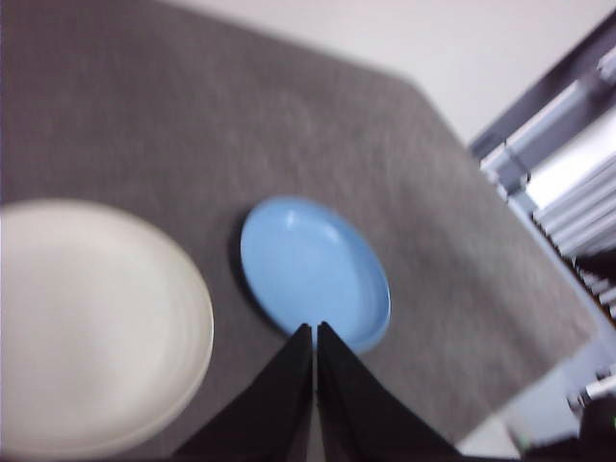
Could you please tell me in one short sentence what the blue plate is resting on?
The blue plate is resting on a dark tabletop.
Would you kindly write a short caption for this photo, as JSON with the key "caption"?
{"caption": "A cream-white plate and a blue plate on a dark table"}
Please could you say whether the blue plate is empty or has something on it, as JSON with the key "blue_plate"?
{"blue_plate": "empty"}
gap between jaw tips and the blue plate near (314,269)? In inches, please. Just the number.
15.0
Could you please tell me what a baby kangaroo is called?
A joey
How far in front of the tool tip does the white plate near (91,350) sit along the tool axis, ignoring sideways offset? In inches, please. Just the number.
6.8
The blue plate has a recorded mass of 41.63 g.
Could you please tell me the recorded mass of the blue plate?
41.63 g
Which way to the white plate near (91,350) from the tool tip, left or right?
left
